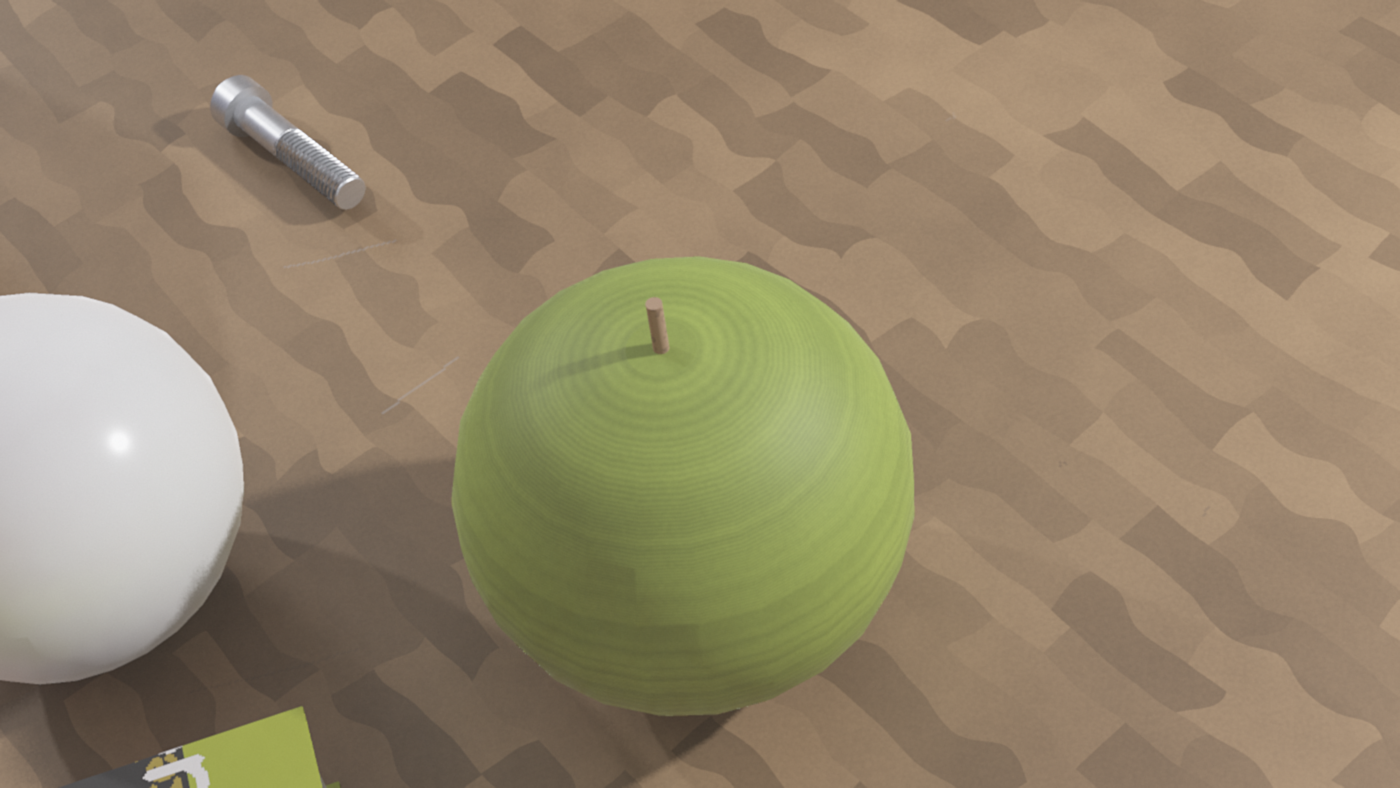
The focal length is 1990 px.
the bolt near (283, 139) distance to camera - 43 cm
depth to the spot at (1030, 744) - 33 cm
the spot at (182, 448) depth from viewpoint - 33 cm
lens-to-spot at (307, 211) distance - 43 cm
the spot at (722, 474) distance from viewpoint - 29 cm
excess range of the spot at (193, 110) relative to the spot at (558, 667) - 14 cm
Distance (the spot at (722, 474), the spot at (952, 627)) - 7 cm
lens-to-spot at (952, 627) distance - 35 cm
